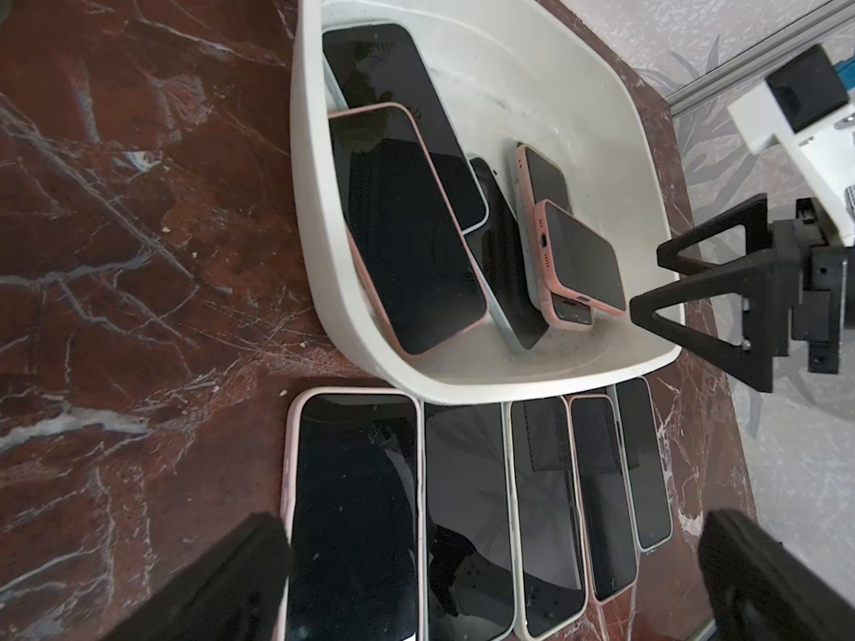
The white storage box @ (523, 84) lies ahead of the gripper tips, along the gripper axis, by 396mm.
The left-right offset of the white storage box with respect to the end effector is 30mm right.
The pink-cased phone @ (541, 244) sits 342mm from the camera.
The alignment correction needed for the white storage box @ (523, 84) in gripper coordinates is 30mm right and 61mm up.
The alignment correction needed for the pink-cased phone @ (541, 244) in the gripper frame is 38mm right and 39mm down.
